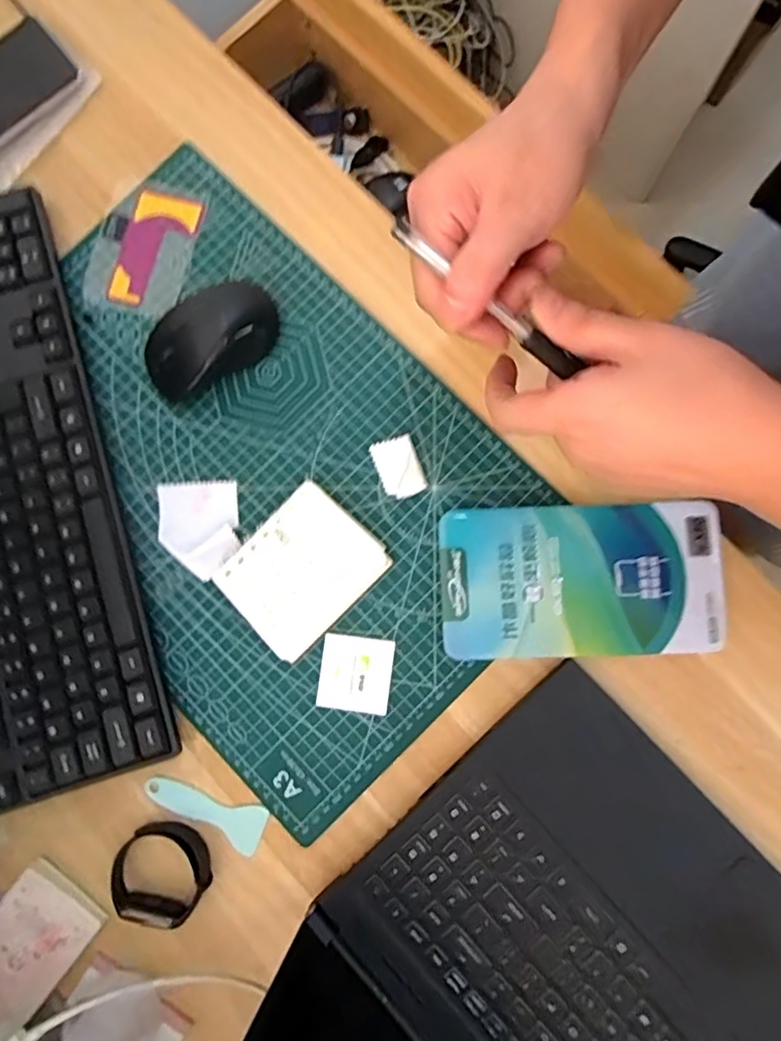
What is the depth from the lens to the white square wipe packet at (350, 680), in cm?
40.0
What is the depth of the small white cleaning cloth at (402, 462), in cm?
41.1
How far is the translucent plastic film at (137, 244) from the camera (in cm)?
44.5
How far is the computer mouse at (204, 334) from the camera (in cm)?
41.5
